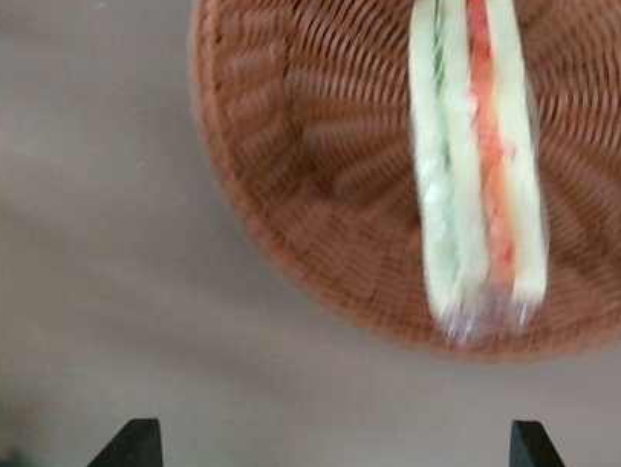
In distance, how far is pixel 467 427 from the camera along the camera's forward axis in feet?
1.47

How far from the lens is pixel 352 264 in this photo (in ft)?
1.20

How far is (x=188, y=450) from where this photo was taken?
0.56 meters

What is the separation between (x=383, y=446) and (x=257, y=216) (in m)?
0.25

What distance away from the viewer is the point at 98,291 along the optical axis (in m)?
0.48

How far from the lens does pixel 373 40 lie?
12.37 inches

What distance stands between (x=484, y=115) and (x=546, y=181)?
0.10m

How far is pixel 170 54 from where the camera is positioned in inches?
14.41

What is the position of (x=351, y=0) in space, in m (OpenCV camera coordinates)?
(0.021, -0.120, 0.307)

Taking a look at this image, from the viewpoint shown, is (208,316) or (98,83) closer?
(98,83)

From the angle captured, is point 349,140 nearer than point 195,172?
Yes

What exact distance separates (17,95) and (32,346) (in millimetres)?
231

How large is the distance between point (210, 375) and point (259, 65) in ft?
0.91

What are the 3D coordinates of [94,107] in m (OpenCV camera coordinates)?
(-0.137, -0.080, 0.401)

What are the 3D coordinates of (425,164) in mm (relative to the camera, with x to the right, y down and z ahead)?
(51, -30, 258)

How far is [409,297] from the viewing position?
0.36m

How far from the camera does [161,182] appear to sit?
0.41m

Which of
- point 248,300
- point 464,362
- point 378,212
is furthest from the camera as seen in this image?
point 248,300

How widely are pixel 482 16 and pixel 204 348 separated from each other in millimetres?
334

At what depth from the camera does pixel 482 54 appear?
25.5 centimetres

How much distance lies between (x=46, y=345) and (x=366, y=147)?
13.77 inches

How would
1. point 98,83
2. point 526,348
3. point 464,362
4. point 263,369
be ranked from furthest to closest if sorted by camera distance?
1. point 263,369
2. point 464,362
3. point 98,83
4. point 526,348

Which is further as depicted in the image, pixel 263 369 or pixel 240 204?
pixel 263 369
